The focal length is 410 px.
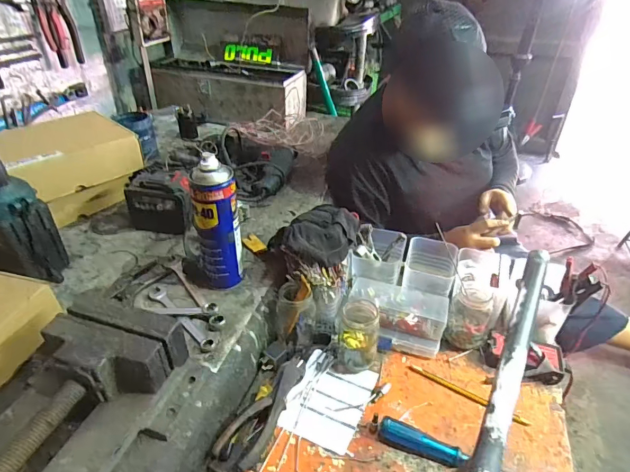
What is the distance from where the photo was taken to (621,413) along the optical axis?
45.36 inches

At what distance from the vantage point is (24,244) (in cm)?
62.0

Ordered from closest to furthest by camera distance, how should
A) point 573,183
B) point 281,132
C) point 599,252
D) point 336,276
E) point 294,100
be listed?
point 336,276
point 281,132
point 294,100
point 599,252
point 573,183

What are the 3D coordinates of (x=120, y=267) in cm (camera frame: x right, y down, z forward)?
(-34.1, 5.5, 72.6)

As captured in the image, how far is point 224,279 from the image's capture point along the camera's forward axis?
0.672m

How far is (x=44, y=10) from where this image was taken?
0.863 m

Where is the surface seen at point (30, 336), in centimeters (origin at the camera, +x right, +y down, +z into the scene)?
(-38.0, 13.4, 55.1)

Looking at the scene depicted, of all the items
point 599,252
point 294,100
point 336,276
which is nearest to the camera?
point 336,276

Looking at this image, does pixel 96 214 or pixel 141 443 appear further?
pixel 96 214

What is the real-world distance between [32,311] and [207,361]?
0.792 feet

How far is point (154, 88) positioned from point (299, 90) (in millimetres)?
435

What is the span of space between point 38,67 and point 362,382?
981 mm

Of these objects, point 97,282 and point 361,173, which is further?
point 361,173

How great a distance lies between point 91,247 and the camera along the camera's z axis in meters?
0.758

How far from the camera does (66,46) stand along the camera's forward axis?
0.967 m

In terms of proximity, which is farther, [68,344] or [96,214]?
[96,214]

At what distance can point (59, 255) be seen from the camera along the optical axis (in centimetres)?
68.2

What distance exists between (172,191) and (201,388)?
36.6 cm

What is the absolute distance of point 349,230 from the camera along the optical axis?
2.315 ft

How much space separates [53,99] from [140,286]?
60.1 cm

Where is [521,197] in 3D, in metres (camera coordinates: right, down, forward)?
(1.042, -0.194, 2.088)

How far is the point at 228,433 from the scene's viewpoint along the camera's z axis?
531mm

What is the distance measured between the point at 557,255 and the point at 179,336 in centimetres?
169.8
